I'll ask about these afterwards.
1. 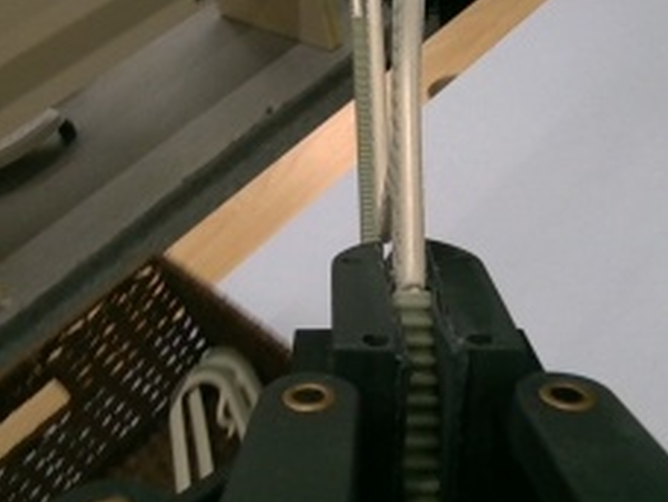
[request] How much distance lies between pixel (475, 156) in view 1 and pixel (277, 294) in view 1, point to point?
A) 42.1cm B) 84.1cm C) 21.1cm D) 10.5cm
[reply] C
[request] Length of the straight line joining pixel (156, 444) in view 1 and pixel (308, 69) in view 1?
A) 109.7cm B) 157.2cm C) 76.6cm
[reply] B
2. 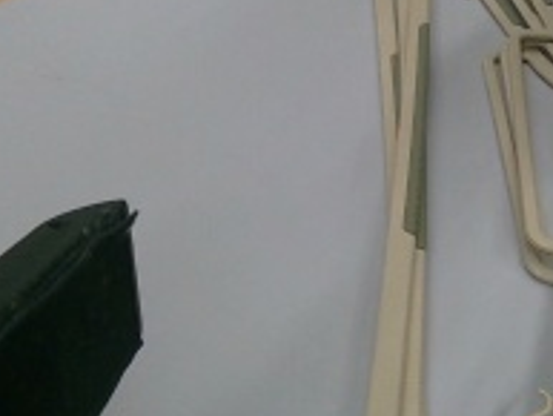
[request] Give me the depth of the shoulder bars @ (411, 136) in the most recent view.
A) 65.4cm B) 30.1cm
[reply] B
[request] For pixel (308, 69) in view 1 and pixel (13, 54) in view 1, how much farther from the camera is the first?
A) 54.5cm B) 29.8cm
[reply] A
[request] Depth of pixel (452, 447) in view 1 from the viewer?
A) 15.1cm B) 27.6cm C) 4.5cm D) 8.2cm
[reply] D
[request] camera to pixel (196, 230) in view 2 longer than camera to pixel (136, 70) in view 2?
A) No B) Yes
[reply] A
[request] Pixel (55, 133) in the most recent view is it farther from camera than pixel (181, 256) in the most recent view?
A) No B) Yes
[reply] B
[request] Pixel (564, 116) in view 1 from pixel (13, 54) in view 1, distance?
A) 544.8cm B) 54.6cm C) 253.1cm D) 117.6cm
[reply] D
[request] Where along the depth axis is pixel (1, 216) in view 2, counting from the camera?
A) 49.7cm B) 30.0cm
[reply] B
